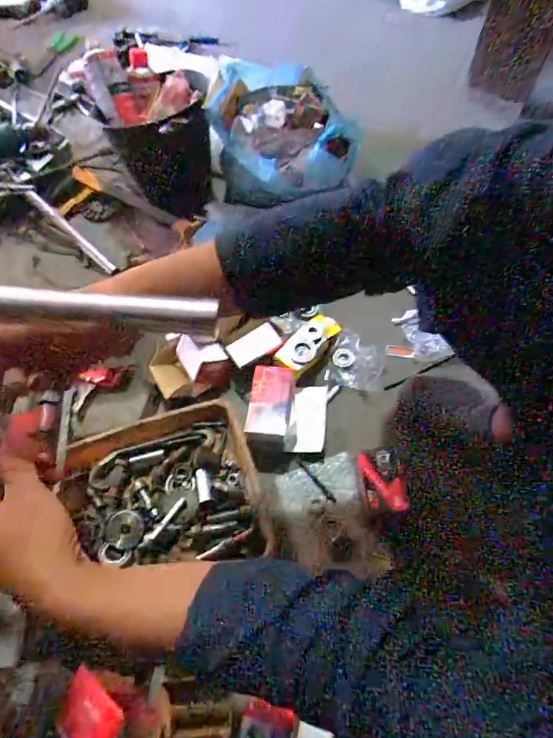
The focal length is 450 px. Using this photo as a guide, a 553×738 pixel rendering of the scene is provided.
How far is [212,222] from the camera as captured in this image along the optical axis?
37.29 inches

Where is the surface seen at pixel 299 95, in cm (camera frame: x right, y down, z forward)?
(4.1, -49.4, 81.4)

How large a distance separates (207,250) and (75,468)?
1.669ft

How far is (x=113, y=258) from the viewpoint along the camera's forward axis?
101.9cm

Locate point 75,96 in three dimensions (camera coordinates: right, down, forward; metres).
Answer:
(-0.578, -0.781, 1.292)

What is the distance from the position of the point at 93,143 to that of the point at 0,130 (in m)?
0.259

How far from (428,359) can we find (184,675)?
62.7 cm

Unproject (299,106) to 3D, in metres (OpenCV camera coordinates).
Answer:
(0.041, -0.470, 0.807)

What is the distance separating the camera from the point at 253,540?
0.699 metres

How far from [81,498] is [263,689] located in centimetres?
37.9

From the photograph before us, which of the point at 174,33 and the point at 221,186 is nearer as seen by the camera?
the point at 221,186

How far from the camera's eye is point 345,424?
0.826m

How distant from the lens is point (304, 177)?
2.716 feet

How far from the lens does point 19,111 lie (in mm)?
1204

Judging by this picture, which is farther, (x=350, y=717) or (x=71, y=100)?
(x=71, y=100)

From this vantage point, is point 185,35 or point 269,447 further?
point 185,35

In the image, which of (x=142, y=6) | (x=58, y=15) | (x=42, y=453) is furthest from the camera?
(x=142, y=6)

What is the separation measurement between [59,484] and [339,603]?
460mm

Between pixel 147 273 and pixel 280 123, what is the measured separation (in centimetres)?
40.5

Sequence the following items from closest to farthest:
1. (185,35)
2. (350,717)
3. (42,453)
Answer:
(350,717)
(42,453)
(185,35)

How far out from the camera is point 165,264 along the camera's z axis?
969 millimetres

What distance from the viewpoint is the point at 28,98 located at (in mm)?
1198

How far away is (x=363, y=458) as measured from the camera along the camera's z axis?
67.9 cm
